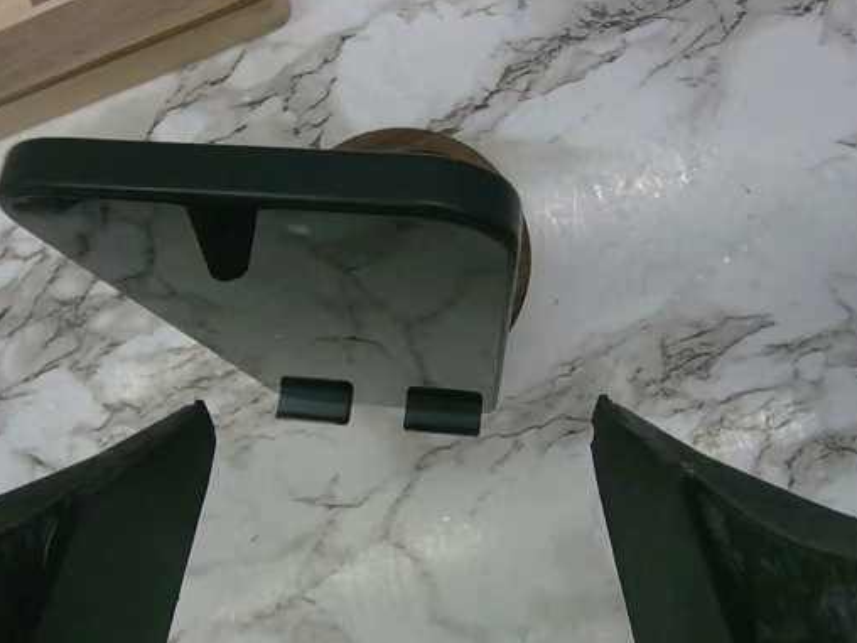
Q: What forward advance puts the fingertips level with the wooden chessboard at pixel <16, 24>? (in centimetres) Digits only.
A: 15.3
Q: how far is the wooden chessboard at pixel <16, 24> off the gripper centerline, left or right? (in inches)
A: left 5.4
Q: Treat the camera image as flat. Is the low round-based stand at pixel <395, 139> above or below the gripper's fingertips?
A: above
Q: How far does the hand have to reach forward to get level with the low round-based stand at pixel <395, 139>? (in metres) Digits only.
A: 0.125
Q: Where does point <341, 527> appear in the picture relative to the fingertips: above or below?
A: below
